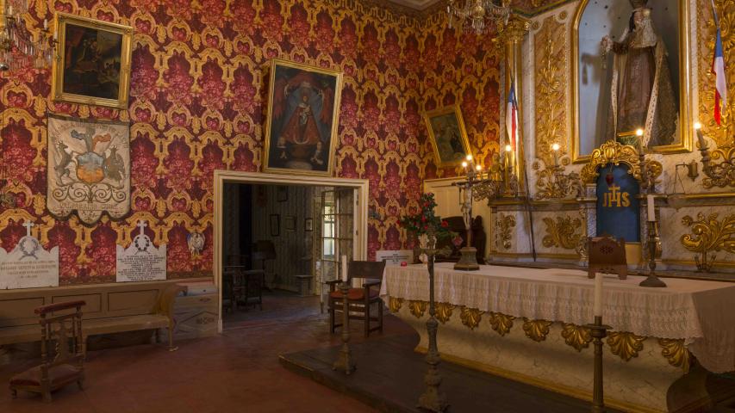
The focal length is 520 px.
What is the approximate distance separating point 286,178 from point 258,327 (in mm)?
2507

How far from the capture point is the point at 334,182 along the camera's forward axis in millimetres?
9492

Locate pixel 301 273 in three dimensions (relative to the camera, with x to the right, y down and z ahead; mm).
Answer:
(-1654, 1665, 13039)

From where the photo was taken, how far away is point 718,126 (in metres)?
6.21

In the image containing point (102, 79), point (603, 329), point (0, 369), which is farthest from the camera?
point (102, 79)

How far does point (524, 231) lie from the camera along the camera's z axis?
8148 millimetres

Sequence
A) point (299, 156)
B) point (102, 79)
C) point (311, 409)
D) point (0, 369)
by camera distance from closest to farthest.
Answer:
point (311, 409)
point (0, 369)
point (102, 79)
point (299, 156)

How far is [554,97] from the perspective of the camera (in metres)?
8.02

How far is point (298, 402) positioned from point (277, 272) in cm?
938

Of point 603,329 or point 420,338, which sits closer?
point 603,329

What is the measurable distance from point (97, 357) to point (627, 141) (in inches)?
298

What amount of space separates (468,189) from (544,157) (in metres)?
2.72

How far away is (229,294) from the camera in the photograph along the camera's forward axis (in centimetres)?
1093

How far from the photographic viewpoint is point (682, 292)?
12.6 feet

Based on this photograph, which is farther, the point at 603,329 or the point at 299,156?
the point at 299,156

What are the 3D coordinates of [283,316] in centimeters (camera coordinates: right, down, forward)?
(-153, 201, 955)

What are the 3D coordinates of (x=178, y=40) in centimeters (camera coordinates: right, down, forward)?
(-287, -253, 795)

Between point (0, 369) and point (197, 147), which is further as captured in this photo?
point (197, 147)

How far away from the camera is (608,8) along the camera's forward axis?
7.68 meters

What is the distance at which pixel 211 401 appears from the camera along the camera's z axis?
16.1 feet

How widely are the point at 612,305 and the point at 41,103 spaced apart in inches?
283

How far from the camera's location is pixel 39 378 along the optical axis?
16.3 ft

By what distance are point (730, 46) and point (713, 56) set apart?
0.22 meters
